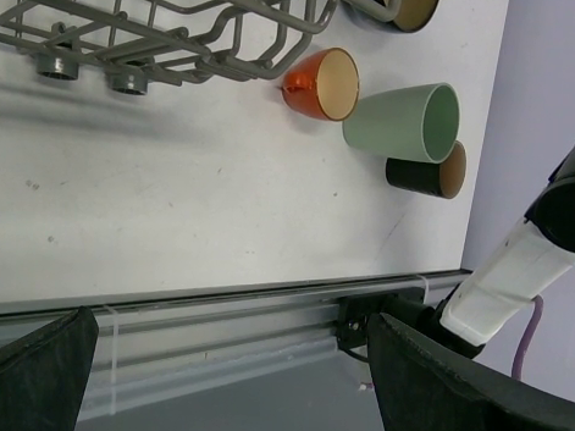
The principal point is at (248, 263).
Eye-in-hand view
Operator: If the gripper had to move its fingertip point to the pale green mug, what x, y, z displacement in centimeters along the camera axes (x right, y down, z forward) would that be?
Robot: 16.1, -16.0, 32.1
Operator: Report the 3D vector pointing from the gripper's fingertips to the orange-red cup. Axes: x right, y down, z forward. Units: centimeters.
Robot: 7.4, -17.9, 28.0
